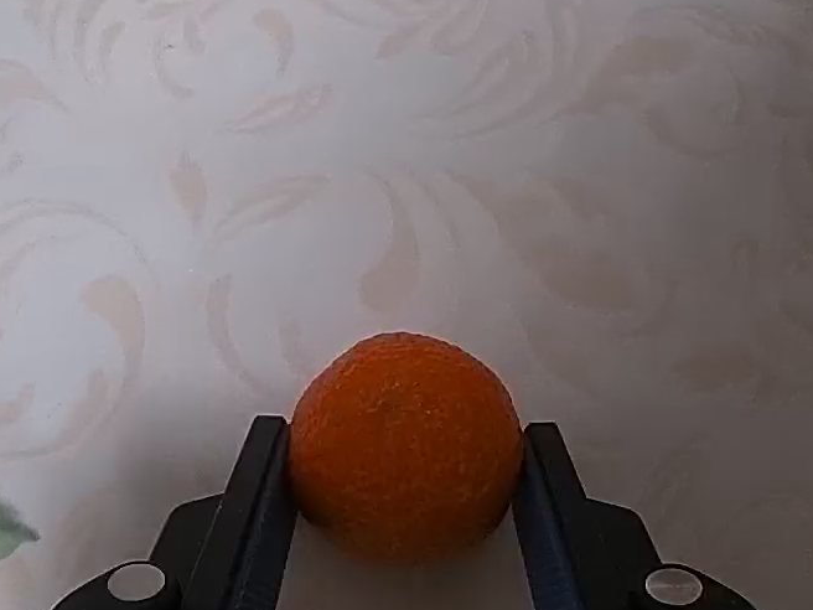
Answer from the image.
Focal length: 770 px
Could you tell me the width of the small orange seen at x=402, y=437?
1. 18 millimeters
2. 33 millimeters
2
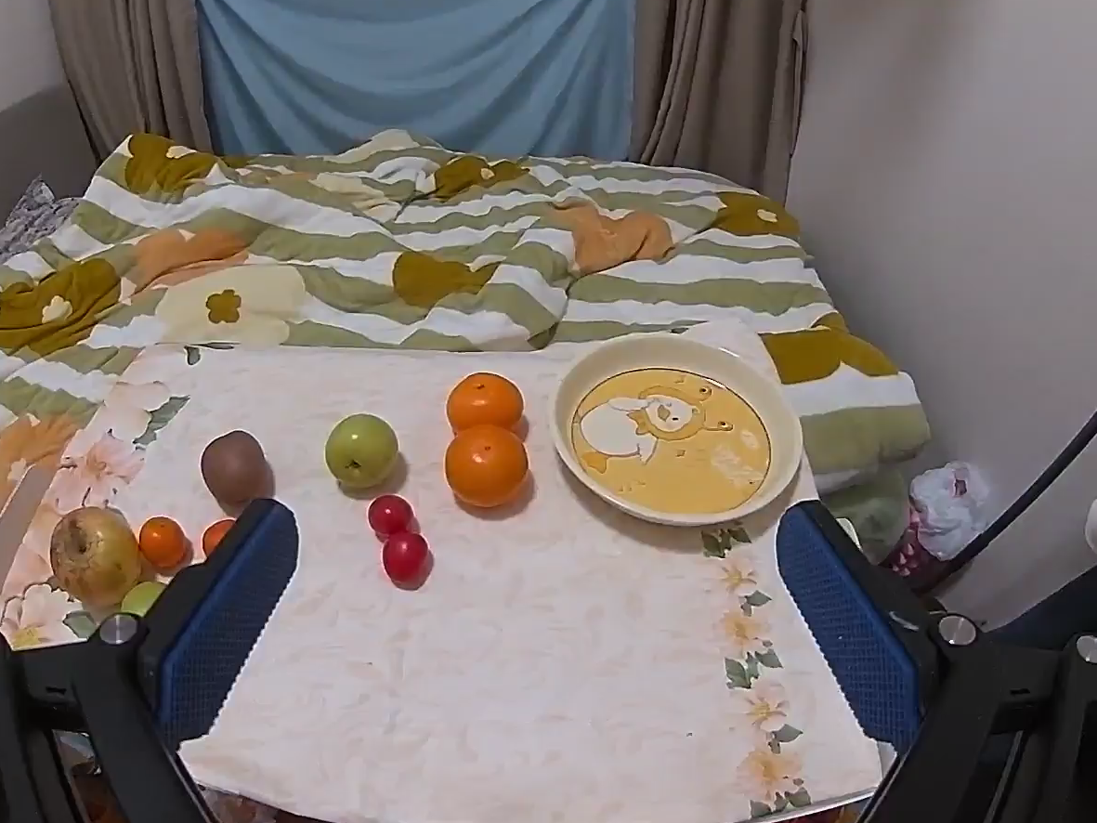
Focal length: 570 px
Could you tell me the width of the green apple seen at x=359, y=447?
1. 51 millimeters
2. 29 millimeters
1
